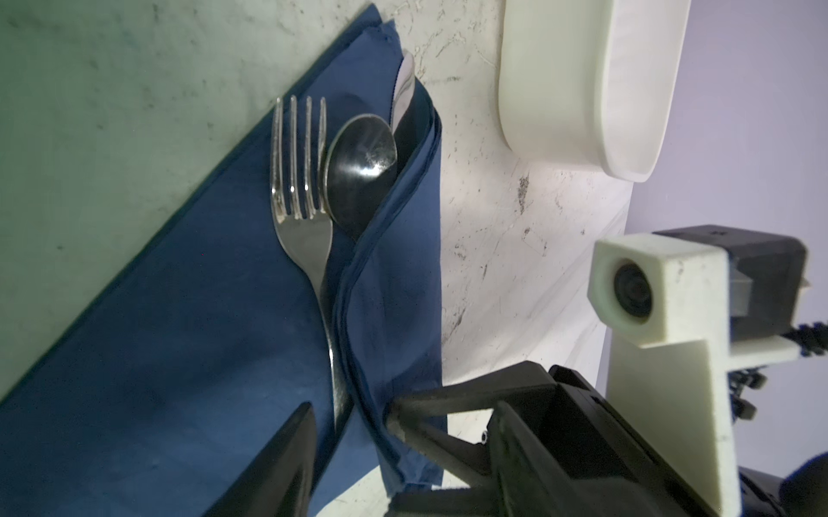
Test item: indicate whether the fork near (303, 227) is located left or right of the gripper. left
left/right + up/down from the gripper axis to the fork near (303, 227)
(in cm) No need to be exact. left 4 centimetres and up 4 centimetres
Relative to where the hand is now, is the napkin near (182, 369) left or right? left
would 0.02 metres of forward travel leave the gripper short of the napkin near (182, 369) no
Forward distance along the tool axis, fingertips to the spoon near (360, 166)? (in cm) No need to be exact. roughly 6 centimetres
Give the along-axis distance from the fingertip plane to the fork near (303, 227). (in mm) roughly 48 millimetres
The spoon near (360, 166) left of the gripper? yes
